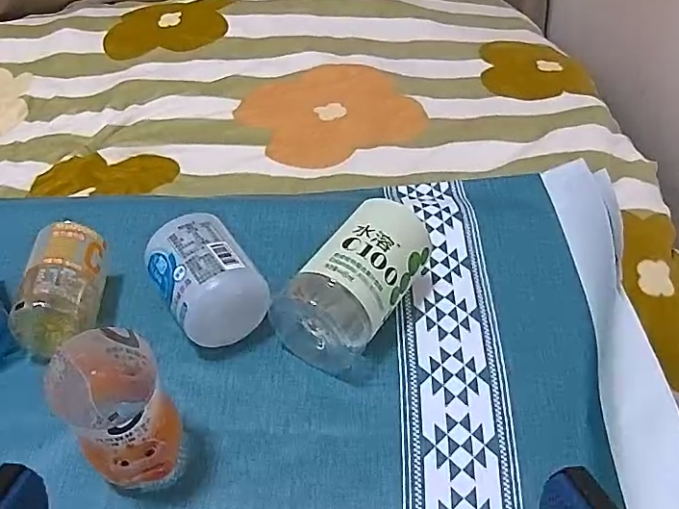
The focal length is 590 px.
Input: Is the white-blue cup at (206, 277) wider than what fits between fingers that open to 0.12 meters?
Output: no
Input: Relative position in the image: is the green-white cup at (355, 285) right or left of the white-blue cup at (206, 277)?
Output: right
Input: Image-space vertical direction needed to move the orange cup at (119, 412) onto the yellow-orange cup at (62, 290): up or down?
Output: up
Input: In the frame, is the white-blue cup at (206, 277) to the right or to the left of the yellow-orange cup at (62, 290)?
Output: right
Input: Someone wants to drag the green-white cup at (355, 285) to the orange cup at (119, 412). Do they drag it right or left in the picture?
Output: left
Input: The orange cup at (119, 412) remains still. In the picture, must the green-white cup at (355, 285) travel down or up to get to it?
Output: down
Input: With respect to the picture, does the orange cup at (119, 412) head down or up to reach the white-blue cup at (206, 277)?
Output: up
